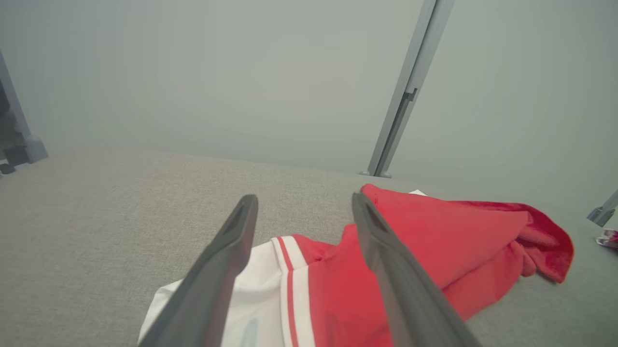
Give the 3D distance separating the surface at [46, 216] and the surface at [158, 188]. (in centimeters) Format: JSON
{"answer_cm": 10.7}
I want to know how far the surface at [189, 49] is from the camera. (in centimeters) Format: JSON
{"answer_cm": 53.3}
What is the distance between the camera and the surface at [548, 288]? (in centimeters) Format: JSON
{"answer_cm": 25.0}
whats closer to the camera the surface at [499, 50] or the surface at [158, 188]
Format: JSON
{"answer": "surface at [158, 188]"}
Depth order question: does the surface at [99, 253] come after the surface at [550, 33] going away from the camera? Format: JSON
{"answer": false}
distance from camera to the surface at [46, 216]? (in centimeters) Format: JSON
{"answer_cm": 22.9}
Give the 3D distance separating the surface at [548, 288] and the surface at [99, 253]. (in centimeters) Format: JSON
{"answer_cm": 46.0}
